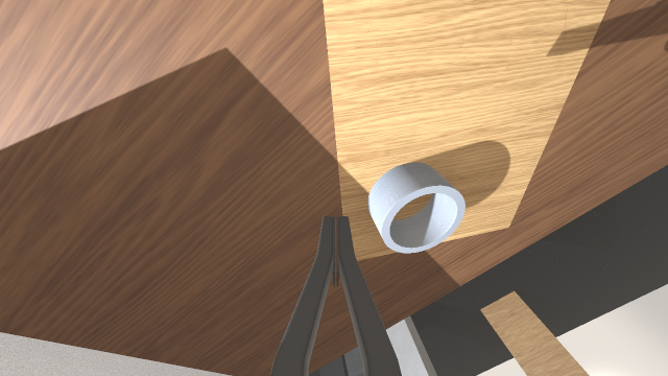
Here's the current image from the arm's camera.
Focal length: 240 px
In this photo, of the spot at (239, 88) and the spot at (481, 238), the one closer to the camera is the spot at (239, 88).
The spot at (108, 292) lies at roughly 11 in from the camera.
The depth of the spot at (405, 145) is 10 in.
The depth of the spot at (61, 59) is 7 in.
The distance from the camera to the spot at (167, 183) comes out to 9 in.
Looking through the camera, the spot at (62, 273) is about 10 in away.
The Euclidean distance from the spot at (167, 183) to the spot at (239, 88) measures 5 in.
